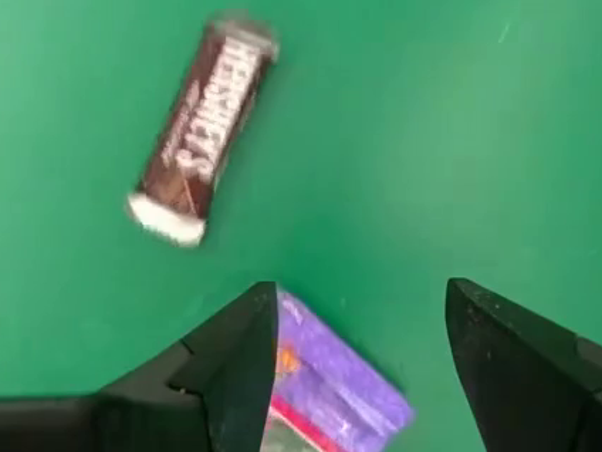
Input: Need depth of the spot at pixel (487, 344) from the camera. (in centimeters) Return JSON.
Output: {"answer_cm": 8}
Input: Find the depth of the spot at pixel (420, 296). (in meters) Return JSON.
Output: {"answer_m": 0.18}
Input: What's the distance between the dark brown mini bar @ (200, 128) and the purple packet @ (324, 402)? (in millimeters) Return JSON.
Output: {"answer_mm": 110}
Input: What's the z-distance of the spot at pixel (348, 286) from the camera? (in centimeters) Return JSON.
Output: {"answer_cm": 18}
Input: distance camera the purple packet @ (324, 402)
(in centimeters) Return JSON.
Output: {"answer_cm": 17}
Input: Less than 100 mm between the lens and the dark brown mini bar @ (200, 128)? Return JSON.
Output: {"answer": false}
